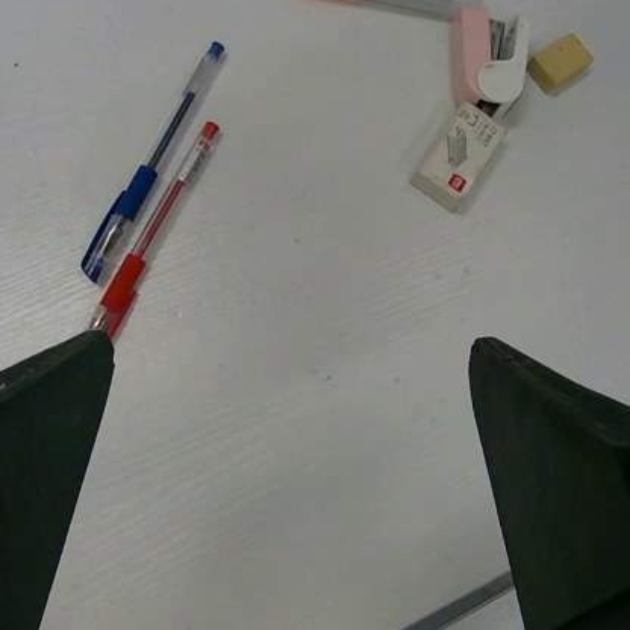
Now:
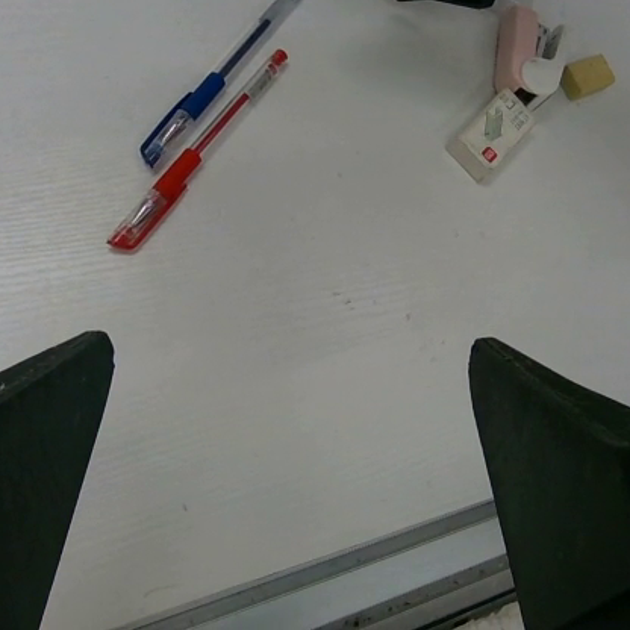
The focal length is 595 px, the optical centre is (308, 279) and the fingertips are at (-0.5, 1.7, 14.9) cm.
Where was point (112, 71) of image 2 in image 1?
[41, 189]
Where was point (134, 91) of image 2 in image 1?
[66, 204]
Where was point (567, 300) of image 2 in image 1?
[577, 320]
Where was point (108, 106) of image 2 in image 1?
[43, 227]
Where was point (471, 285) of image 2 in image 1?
[463, 328]
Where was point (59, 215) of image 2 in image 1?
[13, 352]
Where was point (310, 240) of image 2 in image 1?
[276, 319]
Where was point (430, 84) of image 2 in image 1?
[382, 115]
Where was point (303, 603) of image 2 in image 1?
out of view
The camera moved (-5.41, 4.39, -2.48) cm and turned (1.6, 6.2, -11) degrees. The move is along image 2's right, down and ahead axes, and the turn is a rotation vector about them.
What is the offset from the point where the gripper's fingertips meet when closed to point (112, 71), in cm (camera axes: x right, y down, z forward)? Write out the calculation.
Match in image 1: (41, 189)
Lens distortion: small
Without the rotation = (41, 189) rotated by (-1.6, -6.2, 11) degrees = (-16, 143)
Disparity in x = -16 - 112 = -128 px
Pixels from centre = -16 - 308 = -324 px
Depth = (focal length * move right - pixels from centre * move ahead) / disparity = (595 * (-5.41) - (-324) * (-2.48)) / (-128) = (-3218.95 - 803.52) / (-128) = -4022.47 / (-128) = 31.4 cm
Right of the camera ~ -10.5 cm
Down from the camera ~ -11.0 cm
From the fingertips = (right, down, depth) - fingertips = (-10.5, -11.0, 31.4) - (-0.5, 1.7, 14.9) = (-10.0, -12.7, 16.5) cm
If I closed now, would that point be between the fingertips? no
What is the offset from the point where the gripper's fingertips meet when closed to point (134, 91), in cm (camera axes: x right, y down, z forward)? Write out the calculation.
Match in image 1: (66, 204)
Lens distortion: small
Without the rotation = (66, 204) rotated by (-1.6, -6.2, 11) degrees = (7, 164)
Disparity in x = 7 - 134 = -127 px
Pixels from centre = 7 - 308 = -301 px
Depth = (focal length * move right - pixels from centre * move ahead) / disparity = (595 * (-5.41) - (-301) * (-2.48)) / (-127) = (-3218.95 - 746.48) / (-127) = -3965.43 / (-127) = 31.2 cm
Right of the camera = (x - centre x) * depth / focal length = (134 - 308) * 31.2 / 595 = -9.1 cm
Down from the camera = (y - centre y) * depth / focal length = (91 - 279) * 31.2 / 595 = -9.9 cm
From the fingertips = (right, down, depth) - fingertips = (-9.1, -9.9, 31.2) - (-0.5, 1.7, 14.9) = (-8.6, -11.6, 16.3) cm
If I closed now, would that point be between the fingertips? no
